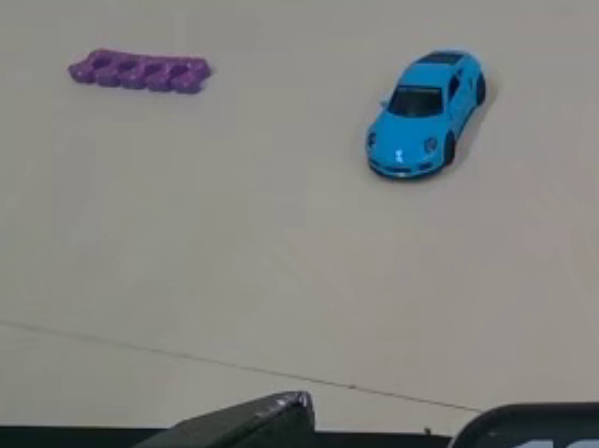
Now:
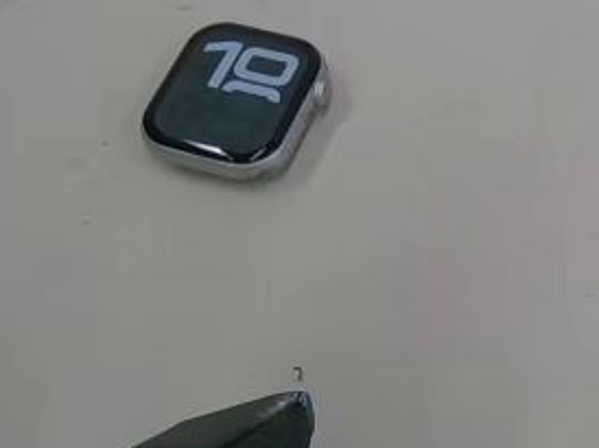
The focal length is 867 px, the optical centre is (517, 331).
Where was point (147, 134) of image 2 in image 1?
out of view
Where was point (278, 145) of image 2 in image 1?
out of view
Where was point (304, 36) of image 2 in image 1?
out of view
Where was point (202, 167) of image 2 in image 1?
out of view
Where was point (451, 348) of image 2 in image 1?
out of view
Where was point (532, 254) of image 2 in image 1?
out of view
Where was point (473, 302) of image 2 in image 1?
out of view
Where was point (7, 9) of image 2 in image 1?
out of view
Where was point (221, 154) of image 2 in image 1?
out of view
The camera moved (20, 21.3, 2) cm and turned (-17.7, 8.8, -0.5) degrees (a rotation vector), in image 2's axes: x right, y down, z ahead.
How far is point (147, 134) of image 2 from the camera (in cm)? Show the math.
In image 1: out of view, so can't triangulate
Depth by eye ~ 18.9 cm
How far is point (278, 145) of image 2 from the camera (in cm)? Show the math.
In image 1: out of view, so can't triangulate
Depth by eye ~ 18.9 cm
